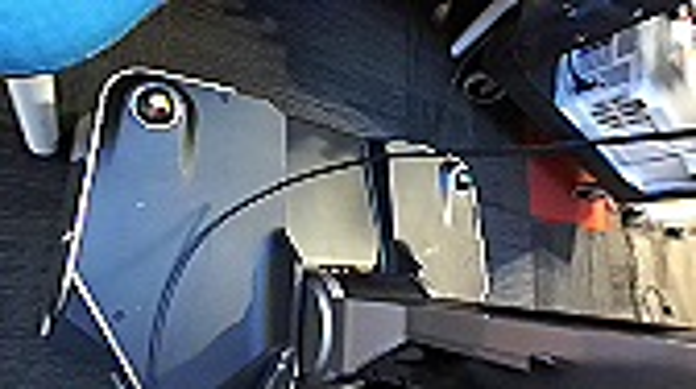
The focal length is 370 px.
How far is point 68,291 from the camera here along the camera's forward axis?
35.5 cm

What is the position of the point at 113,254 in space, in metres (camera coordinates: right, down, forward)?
(-0.236, 0.051, 0.380)

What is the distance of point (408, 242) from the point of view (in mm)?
619

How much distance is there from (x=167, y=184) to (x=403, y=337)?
0.306m

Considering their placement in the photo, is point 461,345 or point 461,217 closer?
point 461,345

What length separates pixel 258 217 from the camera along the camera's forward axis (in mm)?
479

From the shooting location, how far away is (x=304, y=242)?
533 millimetres

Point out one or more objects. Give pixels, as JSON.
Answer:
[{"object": "blue sofa", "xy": [64, 26]}]

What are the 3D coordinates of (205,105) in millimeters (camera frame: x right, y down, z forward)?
(-175, -126, 469)

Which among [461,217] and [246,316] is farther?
[461,217]

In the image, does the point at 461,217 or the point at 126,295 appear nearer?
the point at 126,295

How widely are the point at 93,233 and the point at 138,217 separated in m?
0.044

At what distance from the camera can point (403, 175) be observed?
65.0 cm

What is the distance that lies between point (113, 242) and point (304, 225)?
0.787 feet

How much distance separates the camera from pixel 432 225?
0.664 meters

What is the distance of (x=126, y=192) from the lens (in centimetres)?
39.7

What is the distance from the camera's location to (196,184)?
17.45 inches

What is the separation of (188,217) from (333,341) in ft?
0.711
